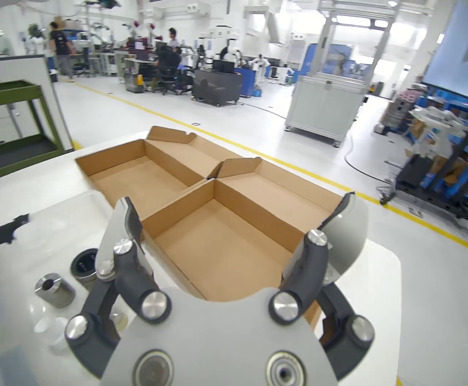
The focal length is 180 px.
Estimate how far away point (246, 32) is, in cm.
458.5
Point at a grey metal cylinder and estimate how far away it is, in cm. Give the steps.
Pixel: (51, 288)
Endpoints: (46, 301), (64, 280)
Apparent span = √((64 - 46)² + (301 - 280)²) = 28 px
Physical span ≈ 3.7 cm
Distance from the camera = focal length × physical span / apparent span = 180 × 3.7 / 28 = 23.8 cm
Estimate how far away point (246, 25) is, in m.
4.457
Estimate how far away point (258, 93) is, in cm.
596.6
